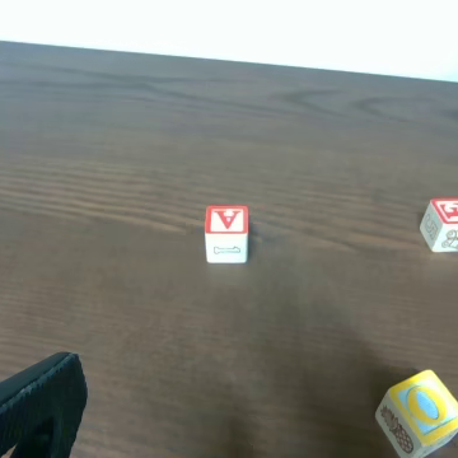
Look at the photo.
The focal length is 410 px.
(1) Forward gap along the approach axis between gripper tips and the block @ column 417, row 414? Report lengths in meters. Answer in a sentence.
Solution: For the fingertips to be even with the block @ column 417, row 414, the arm must advance 0.071 m.
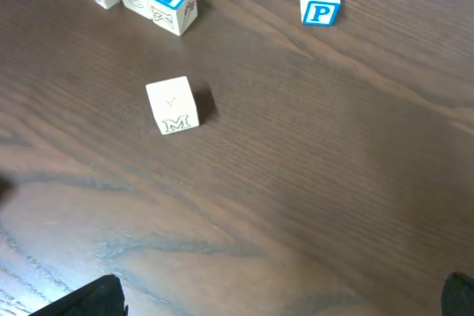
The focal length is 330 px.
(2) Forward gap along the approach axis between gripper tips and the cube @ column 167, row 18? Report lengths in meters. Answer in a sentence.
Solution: For the fingertips to be even with the cube @ column 167, row 18, the arm must advance 0.233 m.
